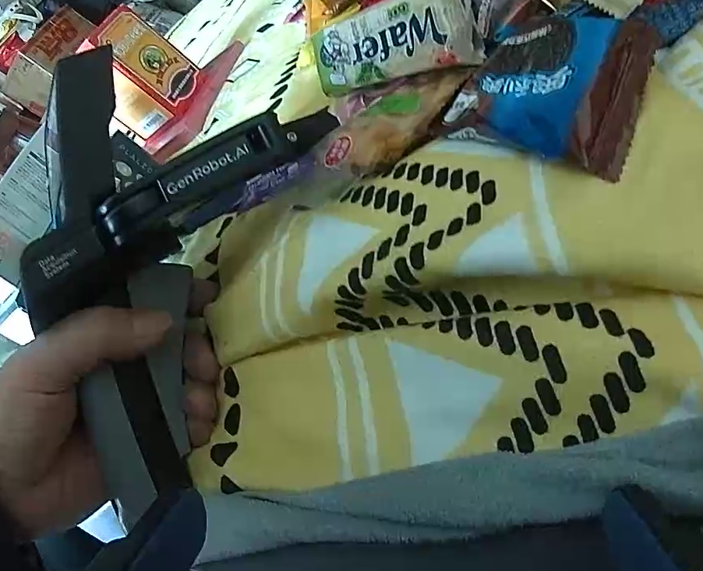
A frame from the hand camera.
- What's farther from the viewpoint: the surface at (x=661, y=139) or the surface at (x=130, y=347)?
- Looks like the surface at (x=130, y=347).
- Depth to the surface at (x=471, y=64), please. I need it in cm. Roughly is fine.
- Looks like 17 cm.
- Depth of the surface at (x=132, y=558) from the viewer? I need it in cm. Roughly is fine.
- About 7 cm from the camera.
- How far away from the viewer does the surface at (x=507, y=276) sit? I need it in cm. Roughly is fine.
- The camera is 12 cm from the surface at (x=507, y=276).
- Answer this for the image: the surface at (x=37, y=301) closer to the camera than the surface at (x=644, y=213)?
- no
